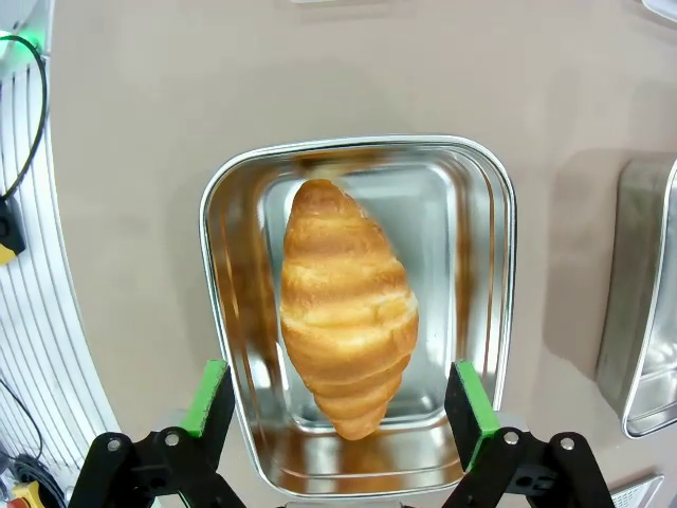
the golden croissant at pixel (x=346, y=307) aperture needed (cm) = 6.6
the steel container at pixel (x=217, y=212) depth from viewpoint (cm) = 15.5
